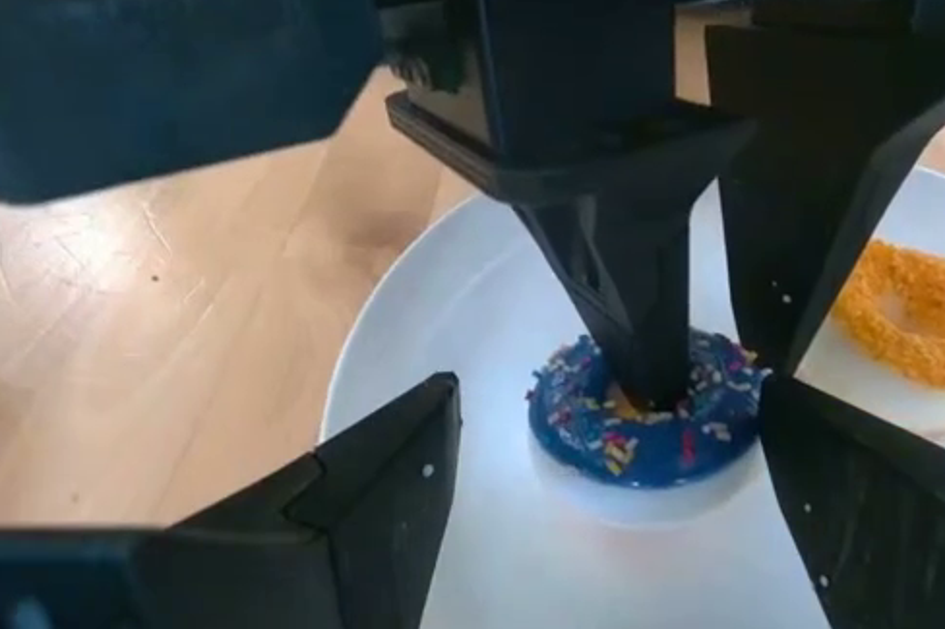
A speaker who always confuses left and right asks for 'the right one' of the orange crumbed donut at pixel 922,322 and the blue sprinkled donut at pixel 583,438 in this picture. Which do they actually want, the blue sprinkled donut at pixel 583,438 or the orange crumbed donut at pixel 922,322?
the blue sprinkled donut
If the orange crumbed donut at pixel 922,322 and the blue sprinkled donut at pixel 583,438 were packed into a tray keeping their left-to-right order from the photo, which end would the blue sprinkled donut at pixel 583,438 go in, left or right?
left
